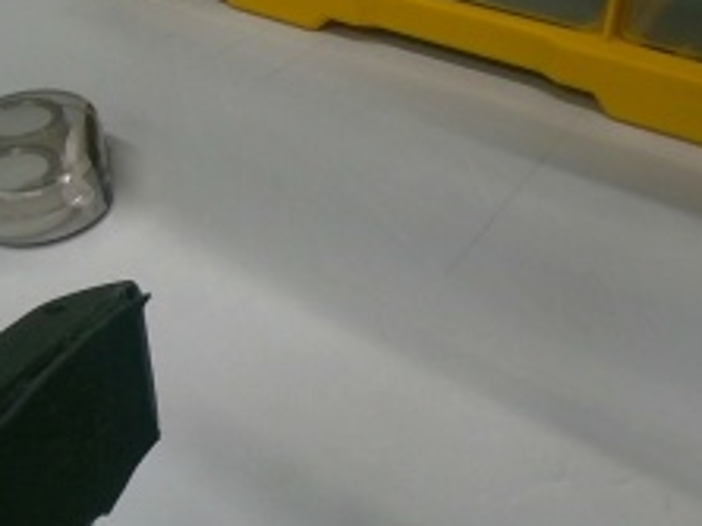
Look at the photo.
distance from the spot at pixel (196,392) to the spot at pixel (105,486)? Answer in centimetres. Digits only.
Answer: 9.0
depth of the case at (33,168)
Answer in centimetres. Digits only.
Answer: 21.0
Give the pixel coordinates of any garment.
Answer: No garment visible
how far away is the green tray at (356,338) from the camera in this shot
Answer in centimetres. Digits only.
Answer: Not in frame
